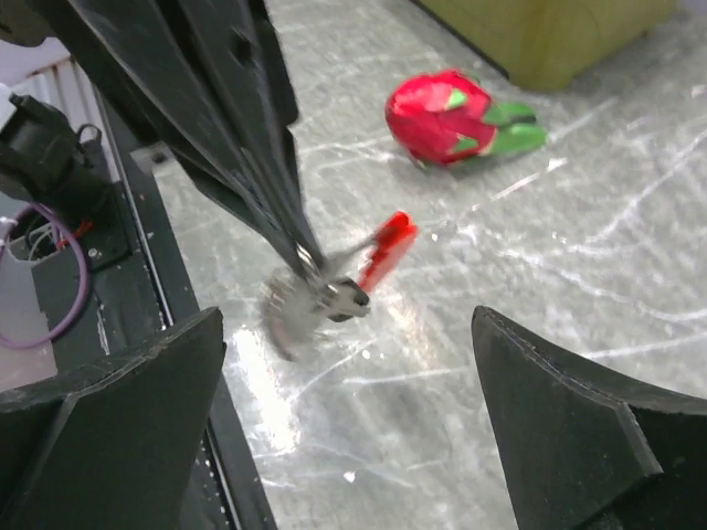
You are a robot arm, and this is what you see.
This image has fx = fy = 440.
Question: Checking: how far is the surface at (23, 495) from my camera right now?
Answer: 6.5 centimeters.

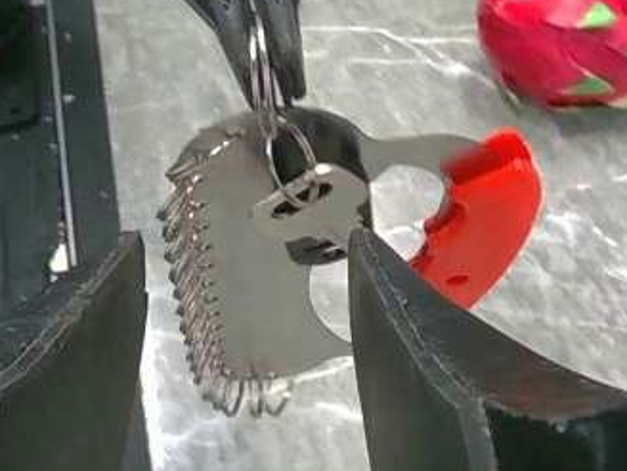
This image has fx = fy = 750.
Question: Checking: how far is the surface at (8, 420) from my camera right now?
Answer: 7.4 centimeters.

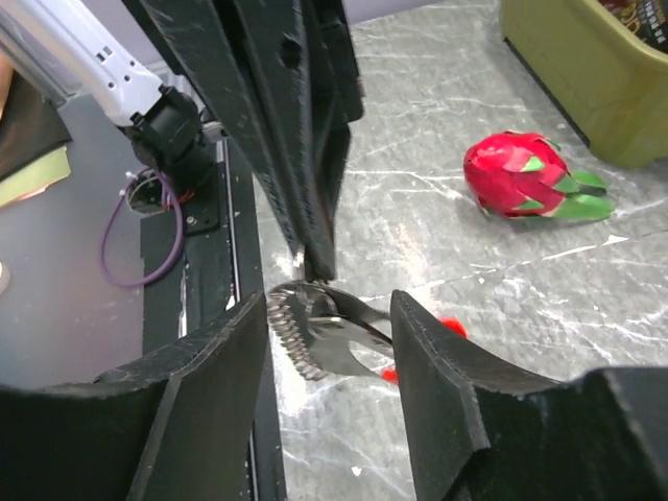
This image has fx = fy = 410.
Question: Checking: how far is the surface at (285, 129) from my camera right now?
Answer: 14.1 centimeters.

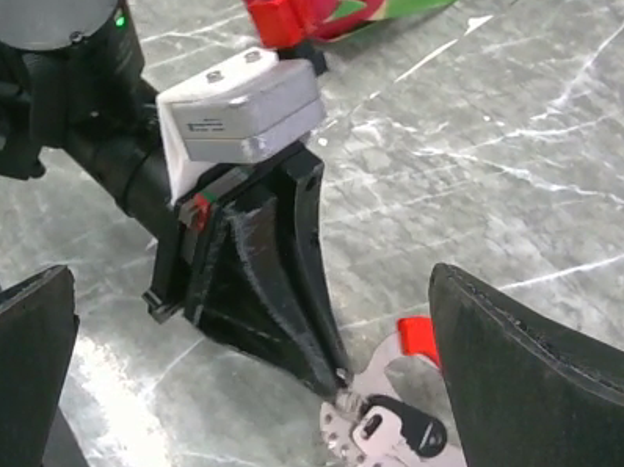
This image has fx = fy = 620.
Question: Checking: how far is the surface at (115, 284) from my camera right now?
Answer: 43.1 centimeters.

